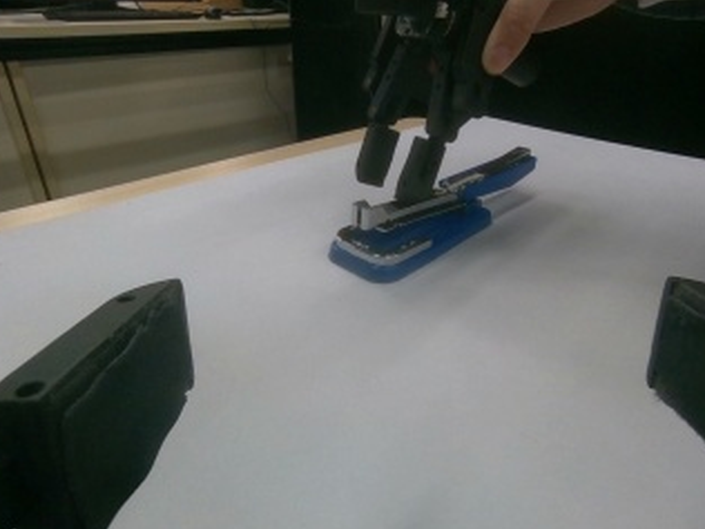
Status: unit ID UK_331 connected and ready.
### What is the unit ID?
The unit ID is UK_331.

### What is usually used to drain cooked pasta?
A colander

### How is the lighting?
Rather dim

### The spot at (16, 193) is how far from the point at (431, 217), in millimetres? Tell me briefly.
Around 1440 mm, point to point.

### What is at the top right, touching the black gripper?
A person's hand

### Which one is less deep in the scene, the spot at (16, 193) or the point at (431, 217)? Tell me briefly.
The point at (431, 217) is in front.

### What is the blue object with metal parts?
It is an open stapler.

